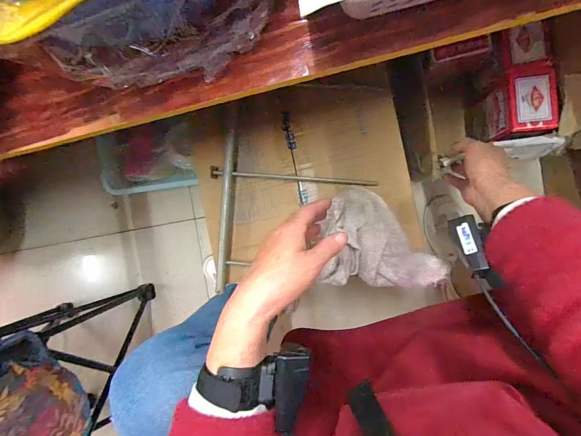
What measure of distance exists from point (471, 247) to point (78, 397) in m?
0.687

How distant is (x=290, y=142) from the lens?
49.8 centimetres

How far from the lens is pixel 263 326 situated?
276mm

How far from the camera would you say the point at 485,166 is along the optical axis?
397 mm

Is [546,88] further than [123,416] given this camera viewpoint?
Yes

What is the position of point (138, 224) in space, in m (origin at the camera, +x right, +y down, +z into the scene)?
(-0.386, 0.017, 0.813)

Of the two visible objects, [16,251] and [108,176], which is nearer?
[108,176]

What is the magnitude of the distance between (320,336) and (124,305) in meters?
0.592

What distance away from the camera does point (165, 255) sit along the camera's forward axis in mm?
837

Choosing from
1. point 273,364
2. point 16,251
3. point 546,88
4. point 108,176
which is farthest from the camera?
point 16,251

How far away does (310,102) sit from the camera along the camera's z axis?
482mm

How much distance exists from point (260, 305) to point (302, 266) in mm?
54

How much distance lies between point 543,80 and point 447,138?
0.151 m

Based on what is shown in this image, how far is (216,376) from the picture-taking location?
10.45 inches

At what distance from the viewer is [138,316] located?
0.791 m

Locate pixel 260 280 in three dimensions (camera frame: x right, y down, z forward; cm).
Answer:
(-2.7, 5.7, 28.8)

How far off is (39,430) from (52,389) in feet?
0.366

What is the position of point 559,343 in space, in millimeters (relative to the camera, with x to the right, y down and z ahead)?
(210, 98, 249)

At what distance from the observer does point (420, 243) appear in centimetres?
47.1

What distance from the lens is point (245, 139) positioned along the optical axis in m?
0.503

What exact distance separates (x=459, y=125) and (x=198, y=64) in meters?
0.471

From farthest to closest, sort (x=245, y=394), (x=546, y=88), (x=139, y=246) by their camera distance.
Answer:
(x=139, y=246), (x=546, y=88), (x=245, y=394)

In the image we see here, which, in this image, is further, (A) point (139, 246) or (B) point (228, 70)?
(A) point (139, 246)
